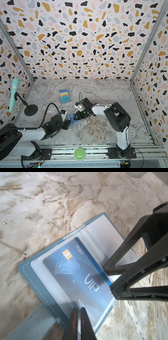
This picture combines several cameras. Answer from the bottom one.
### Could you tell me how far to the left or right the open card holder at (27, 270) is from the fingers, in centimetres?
4.9 centimetres left

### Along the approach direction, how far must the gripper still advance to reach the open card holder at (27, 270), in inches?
roughly 0.7 inches

